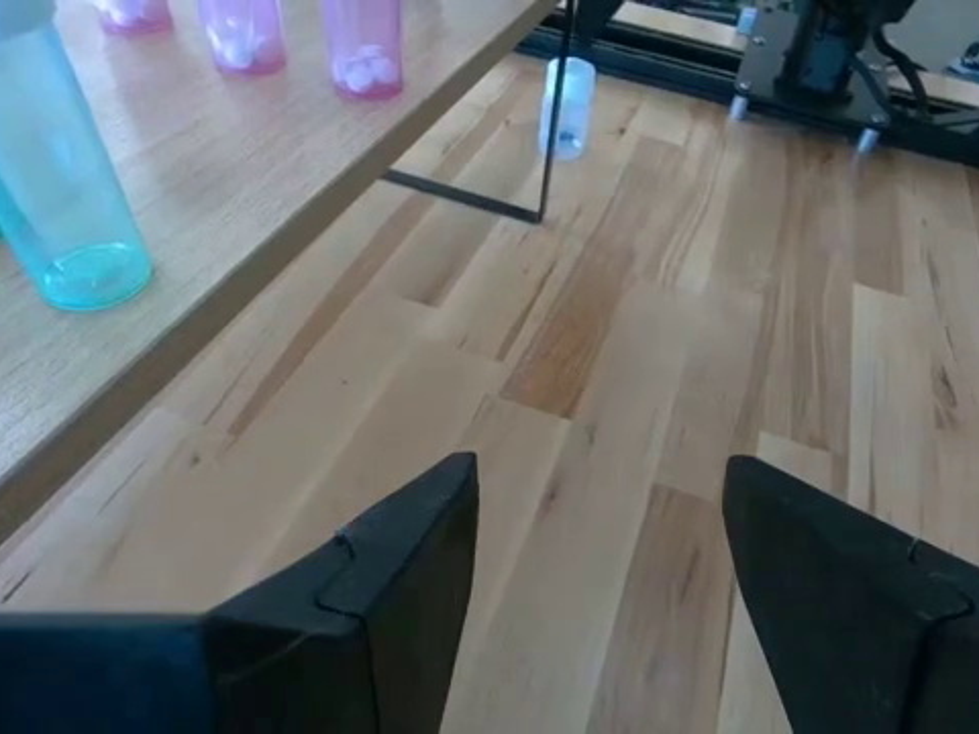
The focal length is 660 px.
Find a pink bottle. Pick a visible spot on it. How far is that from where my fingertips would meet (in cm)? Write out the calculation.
Where the fingertips would meet: pixel (614, 487), depth ≈ 11.0 cm
Pink bottle: pixel (366, 78), depth ≈ 20.7 cm
Forward = object depth − fingertip depth = 20.7 − 11.0 = 9.7 cm
Right of the fingertips ≈ -6.9 cm
Down from the fingertips ≈ -11.2 cm
Total distance = √(forward² + right² + down²) = √(9.7² + (-6.9)² + (-11.2)²) = 16.3 cm
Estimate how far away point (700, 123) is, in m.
0.526
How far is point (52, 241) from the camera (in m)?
0.126
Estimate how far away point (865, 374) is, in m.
0.357
